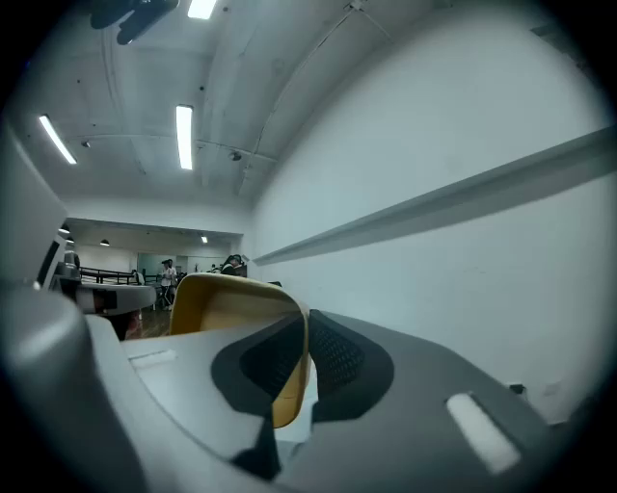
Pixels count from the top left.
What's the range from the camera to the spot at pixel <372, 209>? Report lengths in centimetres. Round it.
~85cm
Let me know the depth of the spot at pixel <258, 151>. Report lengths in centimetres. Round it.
~210cm
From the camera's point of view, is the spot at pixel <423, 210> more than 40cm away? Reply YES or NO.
YES
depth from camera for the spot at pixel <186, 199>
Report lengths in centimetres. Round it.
~278cm
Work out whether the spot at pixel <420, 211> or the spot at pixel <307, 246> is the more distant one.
the spot at pixel <307, 246>
